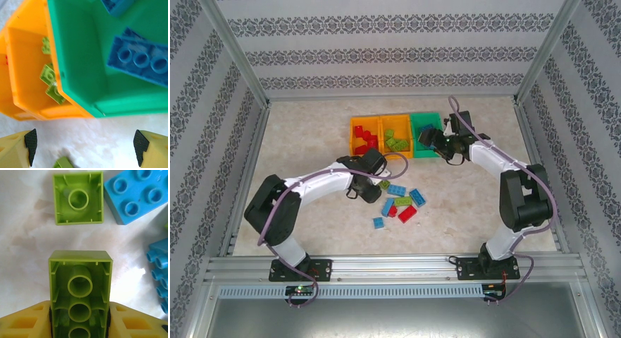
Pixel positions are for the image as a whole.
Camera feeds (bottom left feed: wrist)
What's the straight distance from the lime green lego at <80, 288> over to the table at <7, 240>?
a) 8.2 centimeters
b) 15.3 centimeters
a
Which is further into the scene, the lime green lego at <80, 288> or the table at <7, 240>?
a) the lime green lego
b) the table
b
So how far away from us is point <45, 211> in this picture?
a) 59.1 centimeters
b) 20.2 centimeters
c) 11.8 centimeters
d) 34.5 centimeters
c
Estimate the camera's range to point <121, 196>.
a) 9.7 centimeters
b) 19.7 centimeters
a
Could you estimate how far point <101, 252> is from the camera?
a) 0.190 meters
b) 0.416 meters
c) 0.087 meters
c
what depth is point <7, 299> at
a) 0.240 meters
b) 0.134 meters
b
